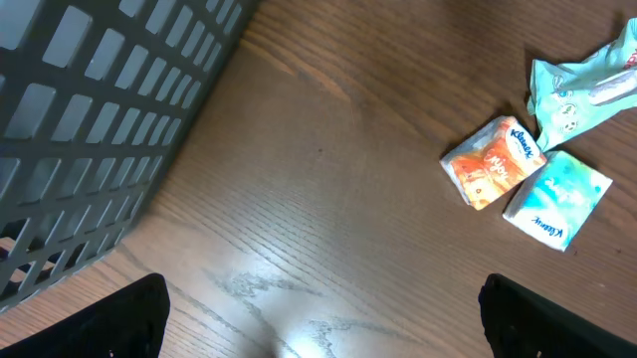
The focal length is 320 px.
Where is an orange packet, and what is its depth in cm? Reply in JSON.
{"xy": [499, 157], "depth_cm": 27.1}
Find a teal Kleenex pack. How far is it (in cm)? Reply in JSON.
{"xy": [555, 199], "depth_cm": 27.2}
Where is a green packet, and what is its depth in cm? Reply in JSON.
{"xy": [582, 90], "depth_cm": 26.2}
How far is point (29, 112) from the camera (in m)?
0.135
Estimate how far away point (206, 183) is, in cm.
32.2
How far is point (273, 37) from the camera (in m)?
0.314
